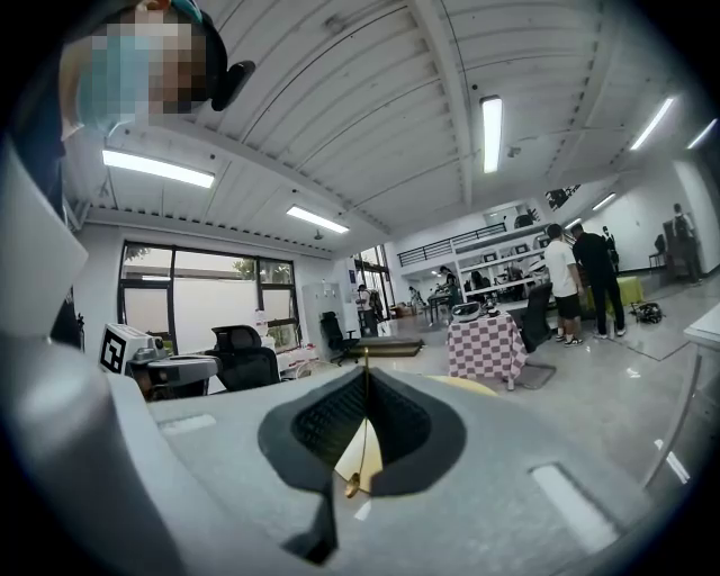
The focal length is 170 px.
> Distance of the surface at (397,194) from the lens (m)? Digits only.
2.8
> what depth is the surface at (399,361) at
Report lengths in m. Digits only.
3.0
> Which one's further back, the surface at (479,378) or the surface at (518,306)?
surface at (518,306)
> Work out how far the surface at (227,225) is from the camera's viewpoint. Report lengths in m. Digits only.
2.6
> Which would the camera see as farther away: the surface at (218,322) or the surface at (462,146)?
surface at (218,322)
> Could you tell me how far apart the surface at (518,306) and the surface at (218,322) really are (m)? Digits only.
5.4
